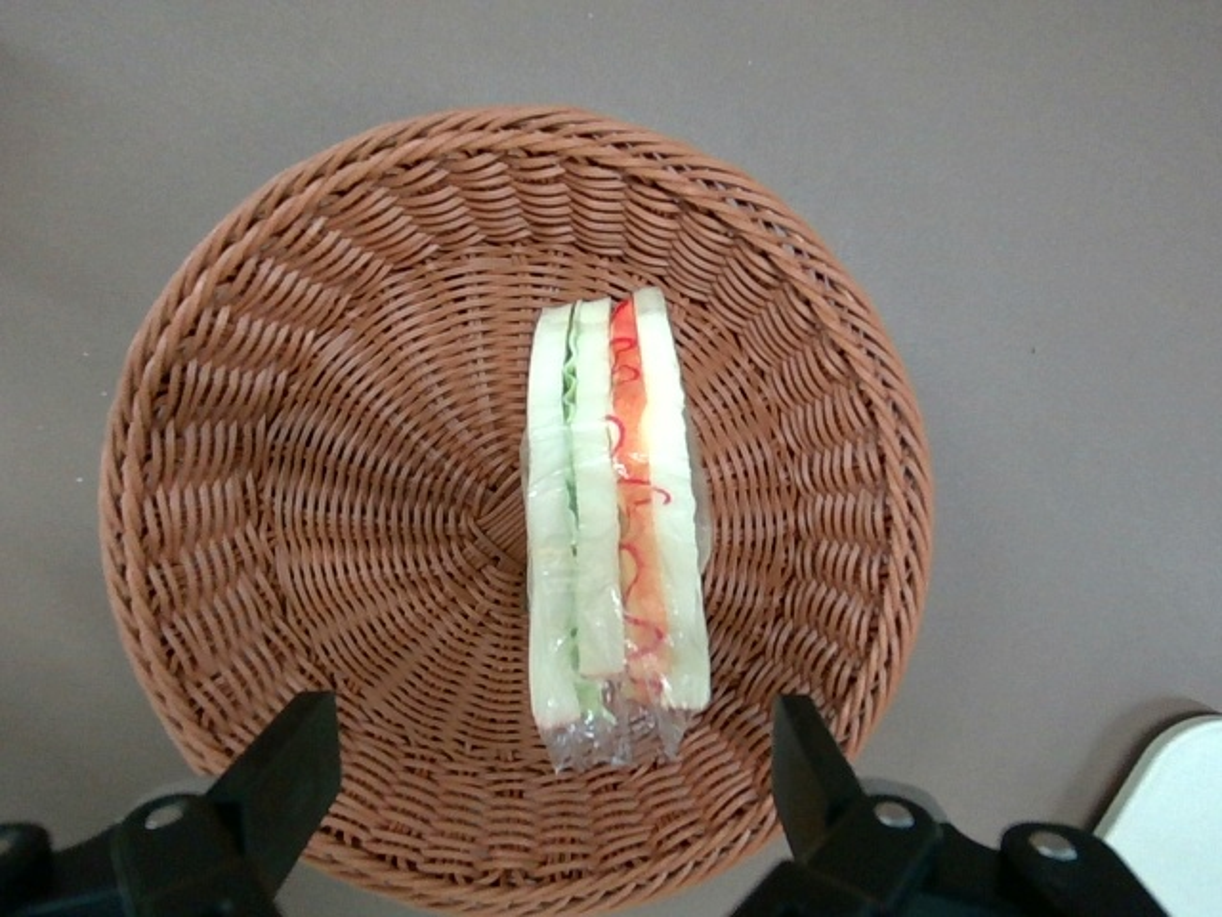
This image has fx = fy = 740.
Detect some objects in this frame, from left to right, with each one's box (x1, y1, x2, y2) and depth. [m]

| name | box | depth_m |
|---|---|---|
| brown wicker basket | [99, 109, 932, 915] | 0.299 |
| wrapped sandwich | [523, 288, 710, 770] | 0.207 |
| white plastic object | [1096, 714, 1222, 917] | 0.335 |

